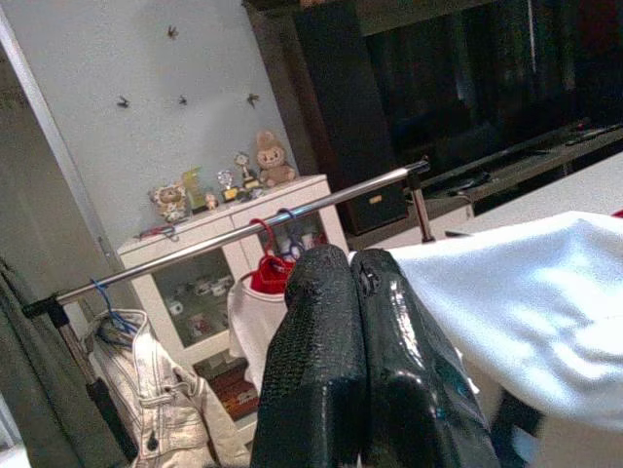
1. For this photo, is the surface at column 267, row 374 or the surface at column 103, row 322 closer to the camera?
The surface at column 267, row 374
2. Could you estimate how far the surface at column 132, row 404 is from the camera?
About 69.1 cm
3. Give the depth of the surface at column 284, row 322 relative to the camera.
About 7.0 cm
